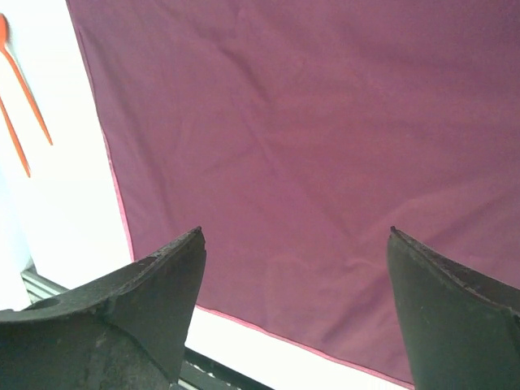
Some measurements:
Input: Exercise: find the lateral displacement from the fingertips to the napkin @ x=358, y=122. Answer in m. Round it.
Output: right 0.05 meters
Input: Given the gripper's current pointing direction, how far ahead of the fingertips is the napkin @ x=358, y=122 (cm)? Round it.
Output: 12 centimeters
